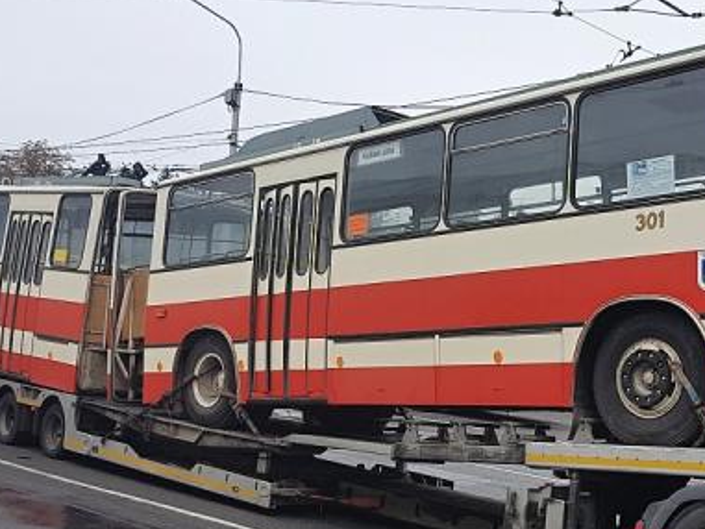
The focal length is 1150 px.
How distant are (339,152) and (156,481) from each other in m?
4.87

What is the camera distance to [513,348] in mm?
8764

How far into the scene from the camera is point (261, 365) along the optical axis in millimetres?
11788

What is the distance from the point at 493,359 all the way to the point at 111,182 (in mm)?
8284

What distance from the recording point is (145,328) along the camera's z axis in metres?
14.2

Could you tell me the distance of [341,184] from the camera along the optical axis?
1105cm

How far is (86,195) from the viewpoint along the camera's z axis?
15573 millimetres

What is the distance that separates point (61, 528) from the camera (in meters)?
10.0

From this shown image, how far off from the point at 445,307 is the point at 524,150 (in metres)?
1.47

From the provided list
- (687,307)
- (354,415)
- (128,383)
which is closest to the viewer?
(687,307)

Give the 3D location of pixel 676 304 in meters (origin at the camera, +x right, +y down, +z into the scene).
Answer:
(2.17, 0.27, 7.53)

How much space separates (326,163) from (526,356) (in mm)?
3541

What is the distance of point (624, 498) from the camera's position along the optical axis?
812 centimetres

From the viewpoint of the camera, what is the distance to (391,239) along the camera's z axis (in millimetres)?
10214

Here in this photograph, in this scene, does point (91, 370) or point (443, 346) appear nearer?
point (443, 346)

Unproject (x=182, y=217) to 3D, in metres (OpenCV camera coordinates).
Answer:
(-1.97, -0.55, 13.64)

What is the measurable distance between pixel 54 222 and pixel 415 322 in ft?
25.7

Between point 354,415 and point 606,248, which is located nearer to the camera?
point 606,248

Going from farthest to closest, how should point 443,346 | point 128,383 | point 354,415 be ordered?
point 128,383
point 354,415
point 443,346

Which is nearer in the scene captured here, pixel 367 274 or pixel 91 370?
pixel 367 274

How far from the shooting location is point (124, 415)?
13811 mm

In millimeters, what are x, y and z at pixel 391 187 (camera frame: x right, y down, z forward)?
(354, -694, 10375)

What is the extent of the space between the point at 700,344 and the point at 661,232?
2.73ft
